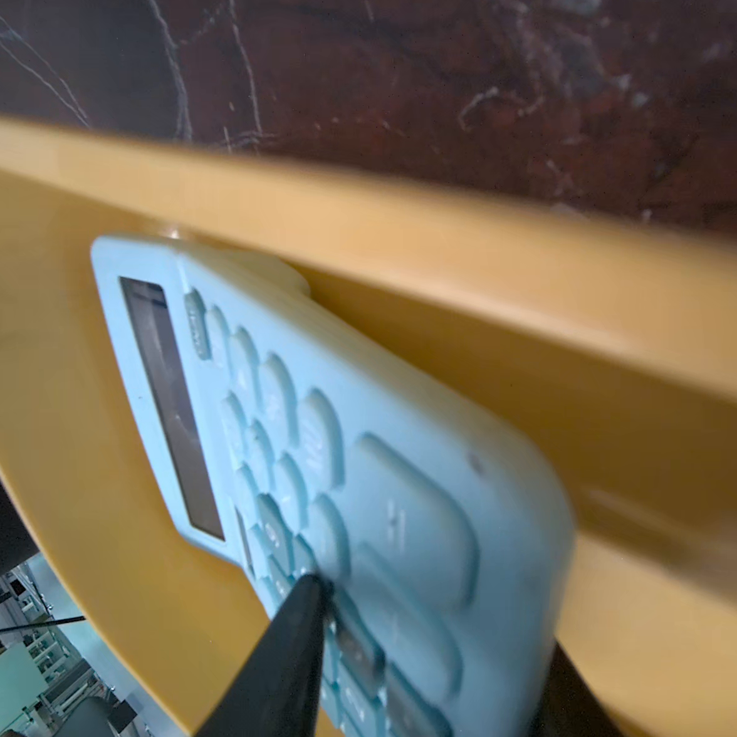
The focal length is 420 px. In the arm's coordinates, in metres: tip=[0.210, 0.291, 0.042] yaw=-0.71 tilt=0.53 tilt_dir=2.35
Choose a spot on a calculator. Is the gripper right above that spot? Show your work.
Calculator: at (329, 467)
Spot straight below the gripper: (412, 598)
Error right in the image ≈ -0.010 m
Error up in the image ≈ 0.038 m
Image right, in the arm's axes = (cos(yaw), sin(yaw)) = (cos(-0.71), sin(-0.71)) = (0.758, -0.652)
Image up, in the arm's axes = (-sin(yaw), cos(yaw)) = (0.652, 0.758)
Move = error right × image right + error up × image up = -0.010 × (0.758, -0.652) + 0.038 × (0.652, 0.758) = (0.017, 0.035) m
New position = tip + move = (0.210, 0.291) + (0.017, 0.035) = (0.227, 0.326) m
Length of the move = √(0.017² + 0.035²) = 0.039 m
Lined up (within 0.02 m)? 0.039 ≥ 0.02, so no
